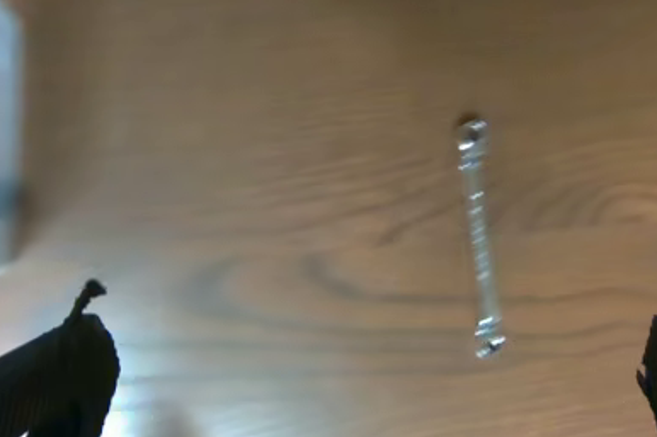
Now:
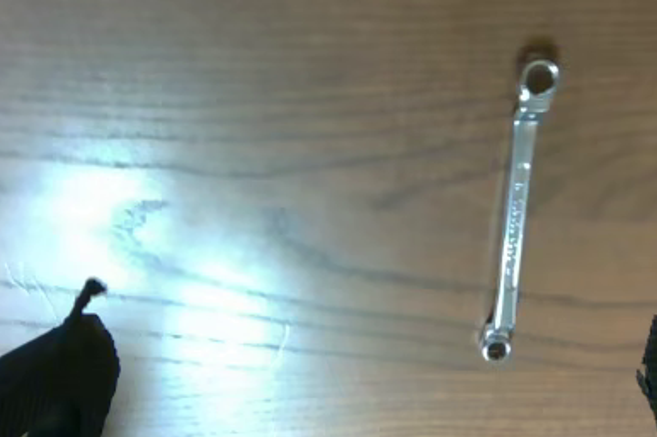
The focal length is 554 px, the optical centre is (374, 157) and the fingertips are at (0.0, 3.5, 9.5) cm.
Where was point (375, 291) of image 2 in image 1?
[391, 311]
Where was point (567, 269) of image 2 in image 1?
[523, 273]
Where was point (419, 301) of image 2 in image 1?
[424, 315]
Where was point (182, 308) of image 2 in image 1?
[253, 347]
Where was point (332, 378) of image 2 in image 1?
[370, 394]
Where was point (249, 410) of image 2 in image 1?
[308, 436]
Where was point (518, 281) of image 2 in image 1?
[491, 284]
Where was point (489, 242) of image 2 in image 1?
[464, 260]
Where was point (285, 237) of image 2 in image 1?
[321, 275]
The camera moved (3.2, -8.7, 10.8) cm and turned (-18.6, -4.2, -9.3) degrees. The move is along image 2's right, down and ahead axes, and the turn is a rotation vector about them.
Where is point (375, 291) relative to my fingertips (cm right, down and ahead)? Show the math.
Match in image 1: (391, 311)
Lens distortion: small
Corrected for the turn = (391, 311) rotated by (18.6, 4.2, 9.3) degrees = (421, 132)
Shift in y = 132 − 291 = -159 px
Pixels from centre = 132 − 157 = -25 px
Depth = (focal length × move down − pixels from centre × move ahead) / shift = (554 × (-8.7) − (-25) × 10.8) / (-159) = (-4819.8 − (-270)) / (-159) = -4549.8 / (-159) = 28.6 cm
Right of the camera = (x − centre x) × depth / focal length = (375 − 374) × 28.6 / 554 = 0.1 cm
Down from the camera = (y − centre y) × depth / focal length = (291 − 157) × 28.6 / 554 = 6.9 cm
Offset = (right, down, depth) − fingertips = (0.1, 6.9, 28.6) − (0.0, 3.5, 9.5) = (0.1, 3.4, 19.1) cm
Between the fingers? no
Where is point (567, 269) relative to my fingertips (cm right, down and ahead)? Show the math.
Match in image 1: (523, 273)
Lens distortion: small
Corrected for the turn = (523, 273) rotated by (18.6, 4.2, 9.3) degrees = (558, 118)
Shift in y = 118 − 269 = -151 px
Pixels from centre = 118 − 157 = -39 px
Depth = (focal length × move down − pixels from centre × move ahead) / shift = (554 × (-8.7) − (-39) × 10.8) / (-151) = (-4819.8 − (-421.2)) / (-151) = -4398.6 / (-151) = 29.1 cm
Right of the camera = (x − centre x) × depth / focal length = (567 − 374) × 29.1 / 554 = 10.1 cm
Down from the camera = (y − centre y) × depth / focal length = (269 − 157) × 29.1 / 554 = 5.9 cm
Offset = (right, down, depth) − fingertips = (10.1, 5.9, 29.1) − (0.0, 3.5, 9.5) = (10.1, 2.4, 19.6) cm
Between the fingers? no
